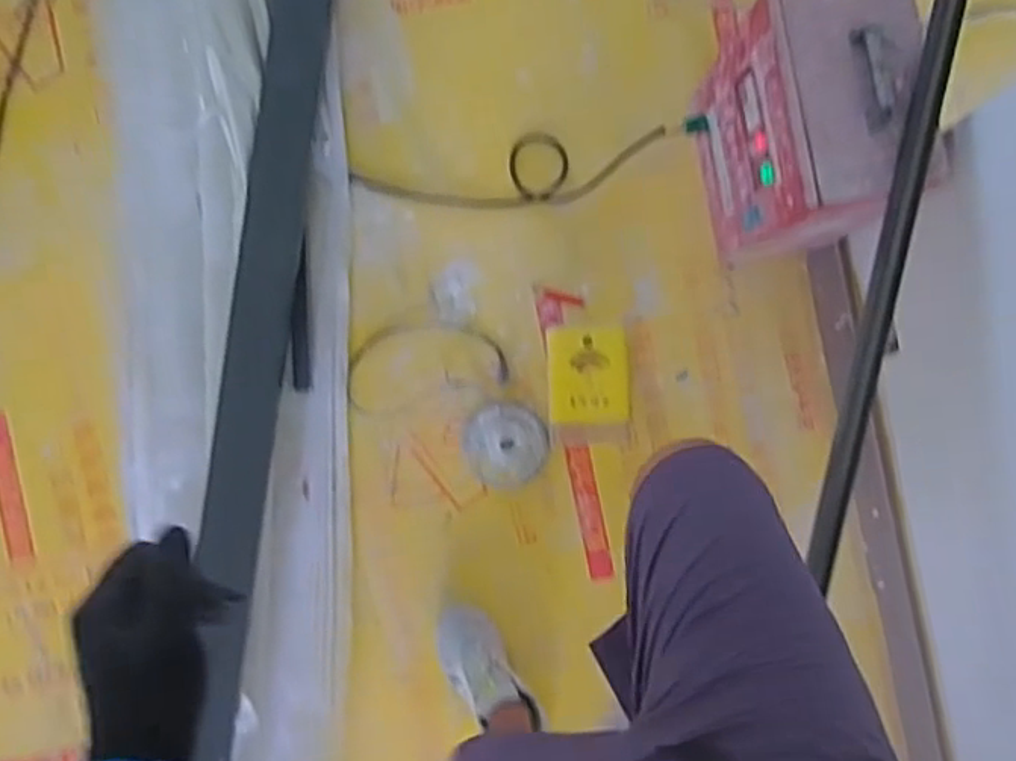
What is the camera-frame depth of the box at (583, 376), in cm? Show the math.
Edges: (588, 323), (588, 428)
Physical size parallel to the image plane ≈ 18.5 cm
Size in the image = 428 - 323 = 105 px
Focal length ≈ 850 px
Distance from the camera = focal length * physical size / size in the image = 850 * 18.5 / 105 = 149.8 cm
